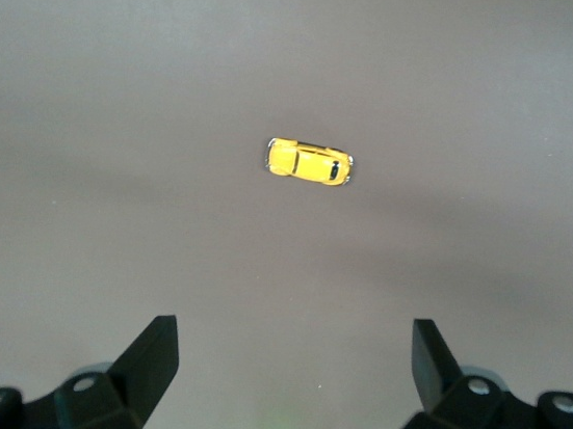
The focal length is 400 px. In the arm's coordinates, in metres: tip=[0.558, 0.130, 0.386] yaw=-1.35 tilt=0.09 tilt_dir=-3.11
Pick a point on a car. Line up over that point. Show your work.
Car: at (310, 163)
Where the gripper would land: (318, 171)
Gap right in the picture ≈ -0.010 m
Gap up in the picture ≈ 0.010 m
Picture right, in the arm's axes = (cos(yaw), sin(yaw)) = (cos(-1.35), sin(-1.35)) = (0.219, -0.976)
Picture up, in the arm's axes = (-sin(yaw), cos(yaw)) = (0.976, 0.219)
Move = gap right * picture right + gap up * picture up = -0.010 * (0.219, -0.976) + 0.010 * (0.976, 0.219) = (0.008, 0.012) m
Goal = tip + move = (0.558, 0.130) + (0.008, 0.012) = (0.566, 0.142) m
Length of the move = sqrt(0.008^2 + 0.012^2) = 0.014 m
Already lined up (within 0.02 m)? 0.014 < 0.02, so yes
